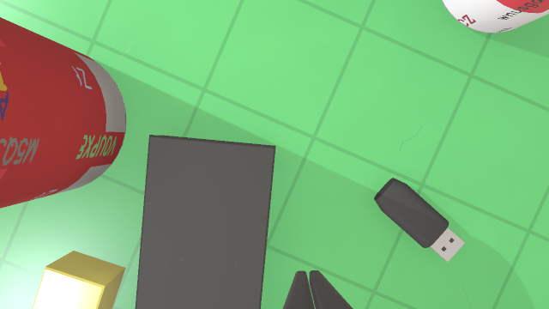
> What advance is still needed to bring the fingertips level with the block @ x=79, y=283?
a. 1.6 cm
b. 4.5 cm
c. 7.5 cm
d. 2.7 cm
b
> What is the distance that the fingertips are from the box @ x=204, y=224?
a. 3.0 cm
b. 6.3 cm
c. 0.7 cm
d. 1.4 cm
b
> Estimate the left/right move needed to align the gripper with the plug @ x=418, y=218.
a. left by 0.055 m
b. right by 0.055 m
b
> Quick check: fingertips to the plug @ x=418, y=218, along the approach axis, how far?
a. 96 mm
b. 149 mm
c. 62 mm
c
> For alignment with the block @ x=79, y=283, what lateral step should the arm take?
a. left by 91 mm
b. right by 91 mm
a
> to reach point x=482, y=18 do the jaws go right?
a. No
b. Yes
b
